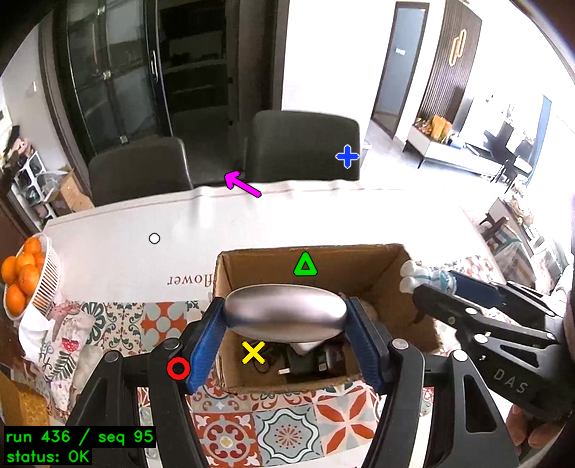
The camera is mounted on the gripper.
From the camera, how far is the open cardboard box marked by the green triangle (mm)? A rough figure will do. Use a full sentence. The camera sees the open cardboard box marked by the green triangle at a depth of 267 millimetres.
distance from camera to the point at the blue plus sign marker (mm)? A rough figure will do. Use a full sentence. The point at the blue plus sign marker appears at a camera distance of 681 millimetres.
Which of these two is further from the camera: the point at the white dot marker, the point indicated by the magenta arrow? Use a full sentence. In terms of distance to the camera, between the point at the white dot marker and the point indicated by the magenta arrow the larger belongs to the point indicated by the magenta arrow.
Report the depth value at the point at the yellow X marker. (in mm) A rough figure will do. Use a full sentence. By my estimate, the point at the yellow X marker is 297 millimetres from the camera.
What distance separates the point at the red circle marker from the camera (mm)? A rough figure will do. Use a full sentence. Along the camera's viewing axis, the point at the red circle marker is 64 millimetres out.
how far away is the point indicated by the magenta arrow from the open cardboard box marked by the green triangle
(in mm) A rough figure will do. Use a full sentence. The segment joining the open cardboard box marked by the green triangle and the point indicated by the magenta arrow has a length of 1597 millimetres.
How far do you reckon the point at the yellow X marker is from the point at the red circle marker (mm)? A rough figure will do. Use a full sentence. The actual distance between the point at the yellow X marker and the point at the red circle marker is close to 259 millimetres.
